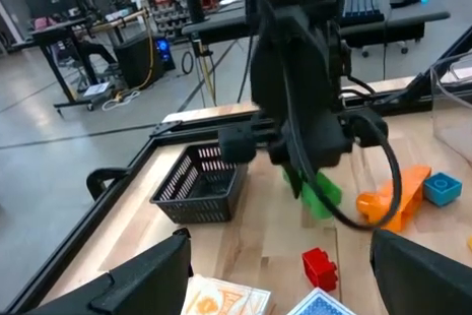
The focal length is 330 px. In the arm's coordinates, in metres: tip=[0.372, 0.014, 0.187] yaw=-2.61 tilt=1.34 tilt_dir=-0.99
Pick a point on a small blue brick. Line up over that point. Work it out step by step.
Small blue brick: at (444, 187)
Going straight down, the gripper lands: below the picture
Gap right in the picture: about 0.176 m
Gap up in the picture: about 0.238 m
Picture right, in the arm's axes = (cos(yaw), sin(yaw)) = (cos(-2.61), sin(-2.61)) = (-0.862, -0.507)
Picture up, in the arm's axes = (-sin(yaw), cos(yaw)) = (0.507, -0.862)
Move = gap right * picture right + gap up * picture up = 0.176 * (-0.862, -0.507) + 0.238 * (0.507, -0.862) = (-0.031, -0.294) m
Goal = tip + move = (0.372, 0.014) + (-0.031, -0.294) = (0.341, -0.280) m
Length of the move = sqrt((-0.031)^2 + (-0.294)^2) = 0.296 m
Already lined up (within 0.02 m)? 0.296 >= 0.02, so no
